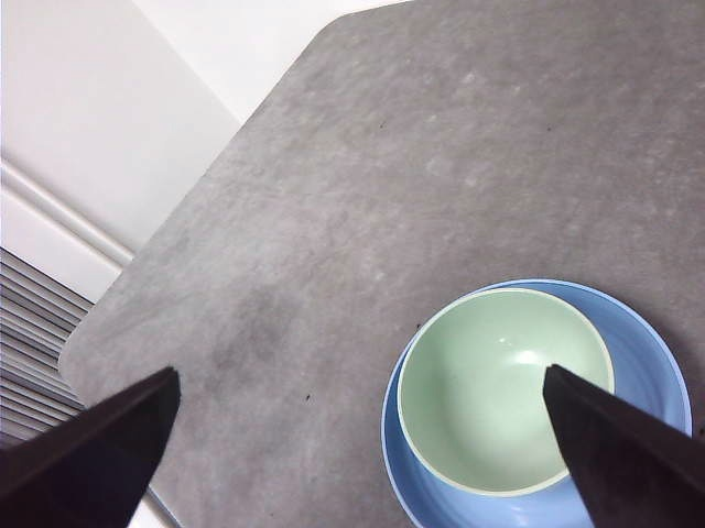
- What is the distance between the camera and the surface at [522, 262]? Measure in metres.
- ~0.421 m
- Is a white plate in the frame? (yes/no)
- no
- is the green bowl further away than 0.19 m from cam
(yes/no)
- yes
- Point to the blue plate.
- [650, 356]
